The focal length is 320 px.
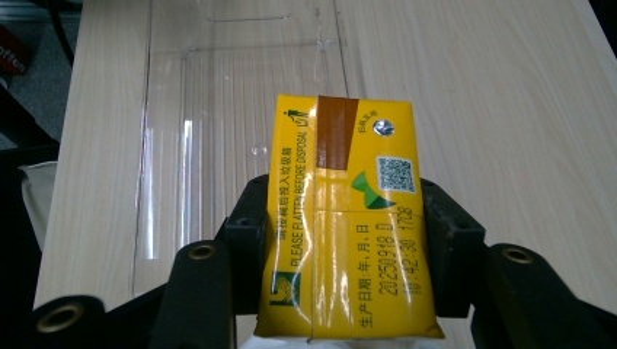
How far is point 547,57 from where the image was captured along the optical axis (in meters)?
0.363

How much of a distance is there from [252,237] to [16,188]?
451 millimetres

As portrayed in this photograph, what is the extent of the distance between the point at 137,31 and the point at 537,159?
1.462ft

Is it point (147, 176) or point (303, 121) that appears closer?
point (303, 121)

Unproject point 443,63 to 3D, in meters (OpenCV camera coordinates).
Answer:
(0.151, -0.124, 0.351)

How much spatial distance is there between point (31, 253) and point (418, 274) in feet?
1.427

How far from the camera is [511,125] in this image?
1.087 feet

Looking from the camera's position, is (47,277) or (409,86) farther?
(409,86)

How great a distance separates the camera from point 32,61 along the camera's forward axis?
1.038 metres

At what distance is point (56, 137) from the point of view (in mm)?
958

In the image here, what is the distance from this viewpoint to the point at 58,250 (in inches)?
10.64

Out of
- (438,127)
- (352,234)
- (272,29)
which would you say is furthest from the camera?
(272,29)

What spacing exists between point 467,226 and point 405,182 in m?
0.018

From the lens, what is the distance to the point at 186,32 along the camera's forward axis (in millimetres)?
347

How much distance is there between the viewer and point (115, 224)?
10.99 inches

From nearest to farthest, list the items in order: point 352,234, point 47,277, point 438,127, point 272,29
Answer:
1. point 352,234
2. point 47,277
3. point 438,127
4. point 272,29

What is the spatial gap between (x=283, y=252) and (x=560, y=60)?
0.440 meters

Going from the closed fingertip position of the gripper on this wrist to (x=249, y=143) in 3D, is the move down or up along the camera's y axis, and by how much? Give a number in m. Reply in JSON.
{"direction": "up", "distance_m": 0.037}

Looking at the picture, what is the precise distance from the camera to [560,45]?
36.9cm

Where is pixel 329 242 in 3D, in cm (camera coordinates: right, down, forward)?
(0.5, 1.6, 7.6)

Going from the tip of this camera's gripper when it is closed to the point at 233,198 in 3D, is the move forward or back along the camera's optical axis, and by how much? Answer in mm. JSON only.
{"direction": "forward", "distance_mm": 179}

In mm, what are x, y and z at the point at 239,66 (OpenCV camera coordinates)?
(-73, -115, 337)

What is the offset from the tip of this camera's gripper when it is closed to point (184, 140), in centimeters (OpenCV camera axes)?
(-12.9, -4.0, 19.5)

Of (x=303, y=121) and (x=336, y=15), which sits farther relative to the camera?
(x=336, y=15)

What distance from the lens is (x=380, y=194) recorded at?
8.0 centimetres

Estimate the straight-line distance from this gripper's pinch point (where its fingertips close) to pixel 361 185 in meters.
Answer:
0.033

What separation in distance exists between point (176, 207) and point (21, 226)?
214 mm
